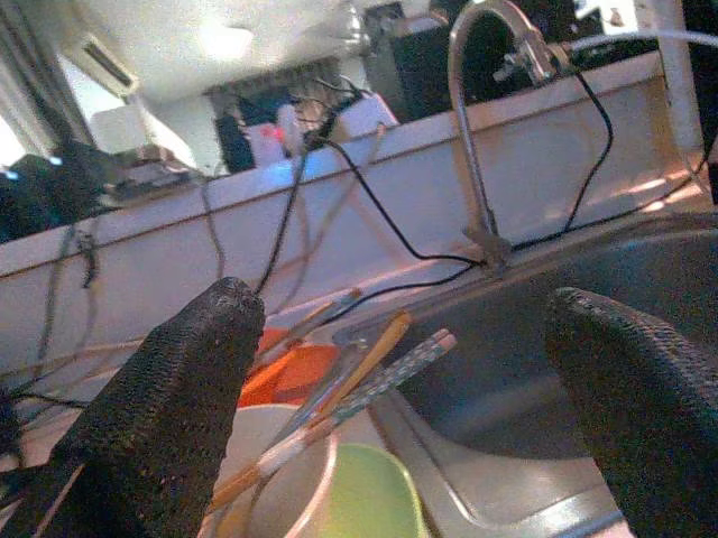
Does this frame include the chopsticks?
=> Yes
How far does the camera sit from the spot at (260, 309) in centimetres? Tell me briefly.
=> Looks like 10.2 centimeters.
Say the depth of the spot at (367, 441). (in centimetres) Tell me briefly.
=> Maybe 33.8 centimeters.
